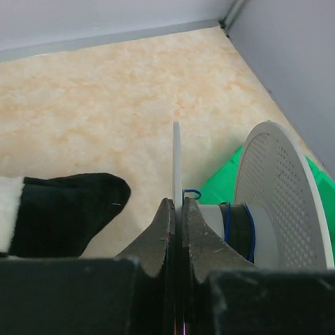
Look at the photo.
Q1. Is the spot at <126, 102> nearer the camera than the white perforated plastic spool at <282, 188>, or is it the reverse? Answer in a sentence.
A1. The white perforated plastic spool at <282, 188> is in front.

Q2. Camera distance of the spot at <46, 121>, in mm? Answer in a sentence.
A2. The spot at <46, 121> sits about 459mm away.

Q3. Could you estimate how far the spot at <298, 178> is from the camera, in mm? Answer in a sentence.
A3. That's 156mm.

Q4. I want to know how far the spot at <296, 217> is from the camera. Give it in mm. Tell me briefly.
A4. Estimated at 153mm.

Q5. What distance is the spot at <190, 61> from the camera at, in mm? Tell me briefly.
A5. Estimated at 619mm.

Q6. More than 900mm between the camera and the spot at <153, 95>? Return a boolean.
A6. false

